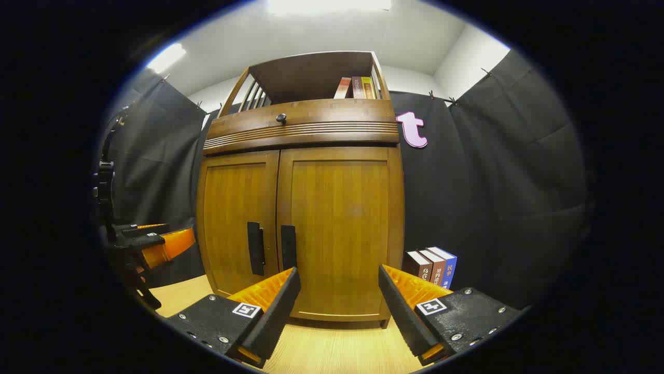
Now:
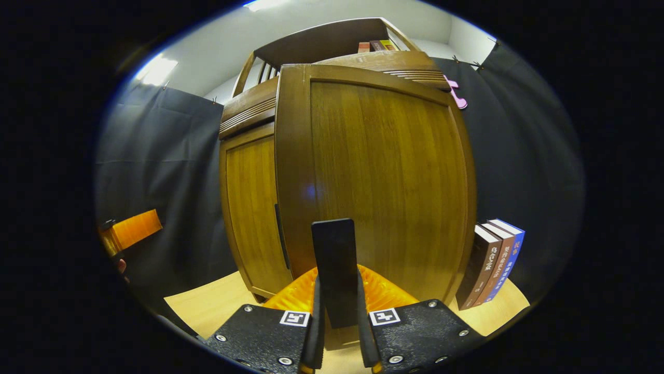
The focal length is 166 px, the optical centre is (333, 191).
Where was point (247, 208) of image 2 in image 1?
[220, 221]
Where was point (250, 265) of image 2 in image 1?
[218, 271]
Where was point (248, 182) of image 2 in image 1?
[224, 199]
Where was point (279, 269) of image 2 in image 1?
[245, 276]
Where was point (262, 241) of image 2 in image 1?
[230, 250]
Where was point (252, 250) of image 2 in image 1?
[221, 257]
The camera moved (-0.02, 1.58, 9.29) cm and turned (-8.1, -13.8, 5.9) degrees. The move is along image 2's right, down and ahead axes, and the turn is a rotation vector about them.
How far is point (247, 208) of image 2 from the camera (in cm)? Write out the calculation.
Same point in image 1: (220, 221)
Lens distortion: too large to triangulate
Depth ≈ 34.4 cm
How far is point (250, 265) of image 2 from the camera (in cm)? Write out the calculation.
Same point in image 1: (218, 271)
Lens distortion: too large to triangulate
Depth ≈ 36.6 cm
